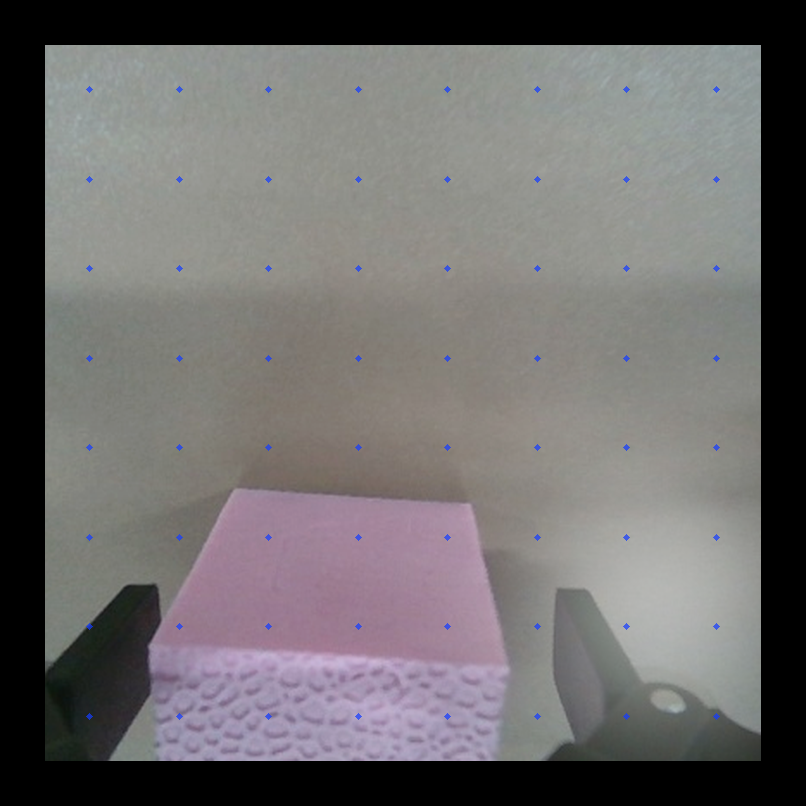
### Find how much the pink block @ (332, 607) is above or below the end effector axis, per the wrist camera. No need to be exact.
1 in up

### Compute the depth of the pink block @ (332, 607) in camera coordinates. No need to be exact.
About 5 in

